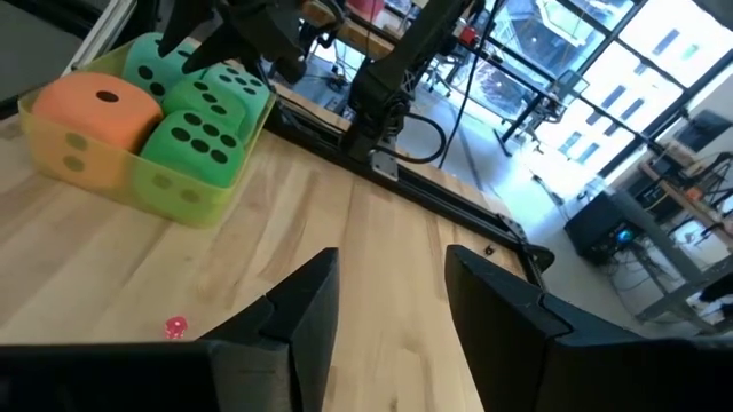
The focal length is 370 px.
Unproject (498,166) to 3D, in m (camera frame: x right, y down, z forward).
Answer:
(1.421, -0.398, 3.923)

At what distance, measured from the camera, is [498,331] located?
7.4cm

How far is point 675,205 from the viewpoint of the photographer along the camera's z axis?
318.1cm

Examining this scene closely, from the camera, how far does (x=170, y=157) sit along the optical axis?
329 millimetres

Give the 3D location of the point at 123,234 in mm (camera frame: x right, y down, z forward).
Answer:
(-220, 27, 337)

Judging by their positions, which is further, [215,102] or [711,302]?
[711,302]

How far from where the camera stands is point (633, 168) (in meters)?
3.51

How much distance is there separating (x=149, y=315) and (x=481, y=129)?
482.2 cm

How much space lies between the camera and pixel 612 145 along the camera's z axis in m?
4.38

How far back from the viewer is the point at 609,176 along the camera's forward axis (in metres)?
4.16

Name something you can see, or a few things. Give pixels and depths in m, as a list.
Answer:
- tray (173, 188): 0.344 m

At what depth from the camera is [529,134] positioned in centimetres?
463.3

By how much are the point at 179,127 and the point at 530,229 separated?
3.19 m

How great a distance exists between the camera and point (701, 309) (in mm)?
2877

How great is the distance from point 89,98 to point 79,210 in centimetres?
9.9

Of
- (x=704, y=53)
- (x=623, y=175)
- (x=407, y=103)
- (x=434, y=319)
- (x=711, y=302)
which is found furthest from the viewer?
(x=704, y=53)

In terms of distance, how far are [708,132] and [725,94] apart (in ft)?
1.95

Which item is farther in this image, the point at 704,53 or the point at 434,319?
the point at 704,53
